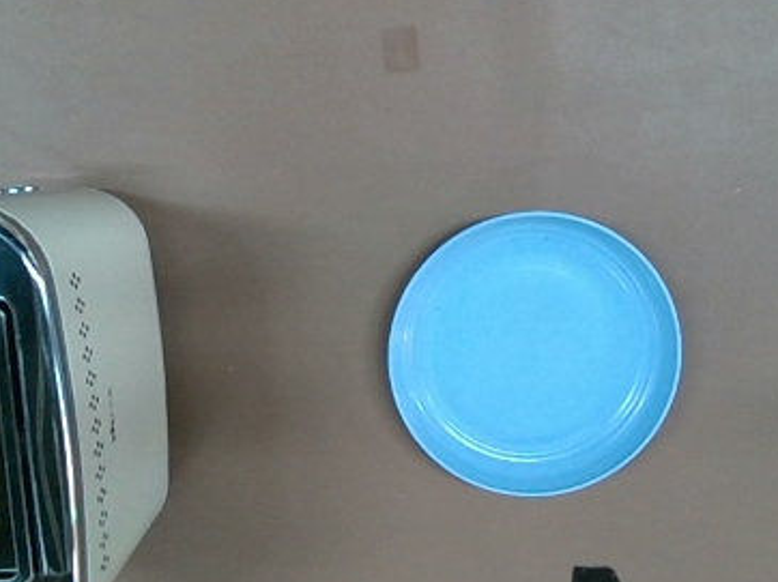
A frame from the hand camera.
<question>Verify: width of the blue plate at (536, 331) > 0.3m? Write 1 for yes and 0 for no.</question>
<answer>0</answer>
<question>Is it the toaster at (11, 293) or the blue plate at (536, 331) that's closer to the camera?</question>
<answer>the toaster</answer>
